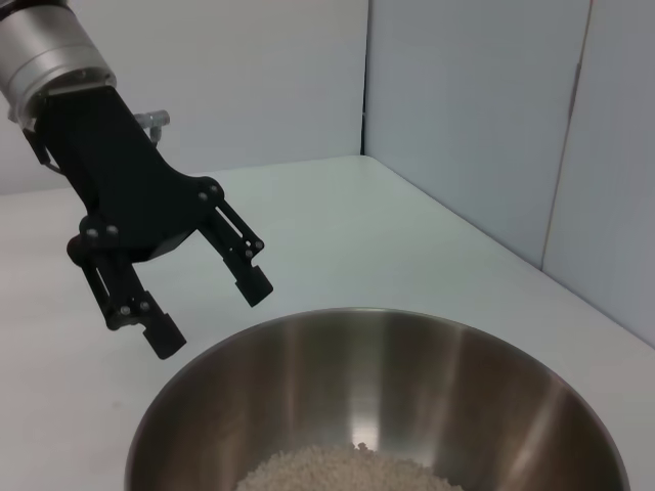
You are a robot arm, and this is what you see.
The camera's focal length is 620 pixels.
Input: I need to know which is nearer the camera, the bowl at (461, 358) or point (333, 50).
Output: the bowl at (461, 358)
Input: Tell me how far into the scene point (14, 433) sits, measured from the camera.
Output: approx. 40.6 cm
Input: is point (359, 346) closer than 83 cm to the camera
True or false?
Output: true
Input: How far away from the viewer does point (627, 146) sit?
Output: approx. 50.1 cm
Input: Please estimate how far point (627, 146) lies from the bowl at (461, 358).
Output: approx. 25.8 cm
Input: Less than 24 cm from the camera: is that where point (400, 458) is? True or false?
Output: false
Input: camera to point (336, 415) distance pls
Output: approx. 38.0 cm
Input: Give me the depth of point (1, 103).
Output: approx. 72.8 cm
